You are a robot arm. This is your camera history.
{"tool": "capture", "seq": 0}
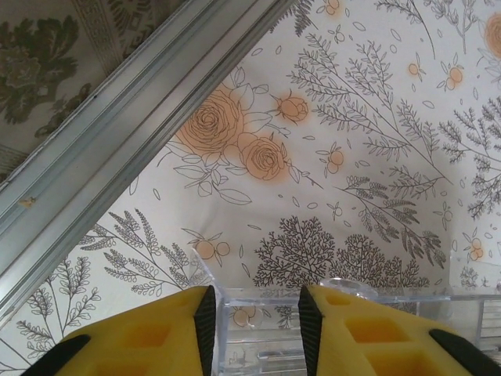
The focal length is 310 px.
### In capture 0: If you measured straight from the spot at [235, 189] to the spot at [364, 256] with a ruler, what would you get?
~10.3 centimeters

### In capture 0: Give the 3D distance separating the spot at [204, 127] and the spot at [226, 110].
~1.8 centimeters

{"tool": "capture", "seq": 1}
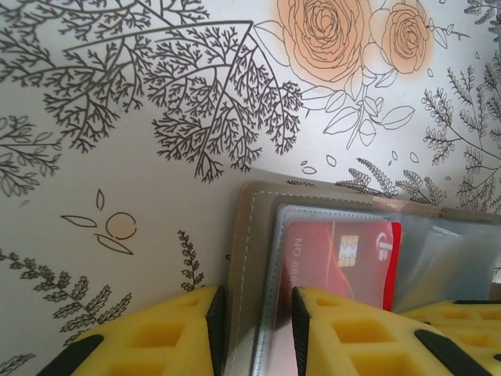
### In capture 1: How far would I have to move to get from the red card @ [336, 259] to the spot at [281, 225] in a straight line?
~2.6 centimeters

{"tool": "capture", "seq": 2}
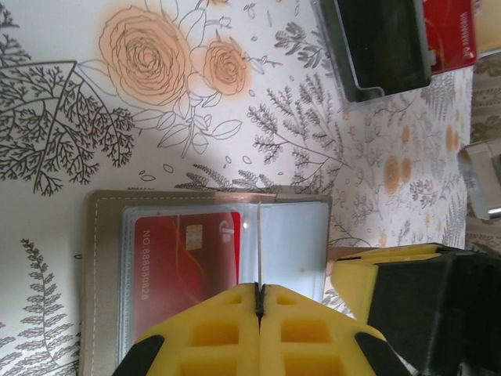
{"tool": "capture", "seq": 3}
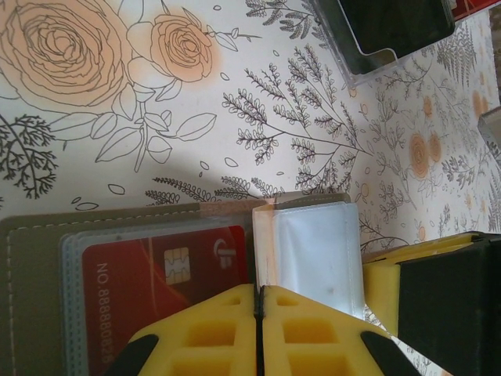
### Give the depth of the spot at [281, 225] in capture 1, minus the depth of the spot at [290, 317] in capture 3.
2.2 centimeters

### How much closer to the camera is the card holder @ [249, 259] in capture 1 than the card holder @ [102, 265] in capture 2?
2.7 centimeters

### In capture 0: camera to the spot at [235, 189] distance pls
~18.9 centimeters

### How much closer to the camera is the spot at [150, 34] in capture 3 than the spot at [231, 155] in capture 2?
5.1 centimeters

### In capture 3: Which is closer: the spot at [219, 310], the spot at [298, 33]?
The spot at [219, 310]

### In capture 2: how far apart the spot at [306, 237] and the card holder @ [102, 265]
~12.0 centimeters

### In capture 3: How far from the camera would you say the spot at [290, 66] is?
~15.9 centimeters

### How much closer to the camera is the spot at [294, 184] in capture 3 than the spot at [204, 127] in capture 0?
3.1 centimeters

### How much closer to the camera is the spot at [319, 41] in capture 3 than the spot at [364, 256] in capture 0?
3.7 centimeters

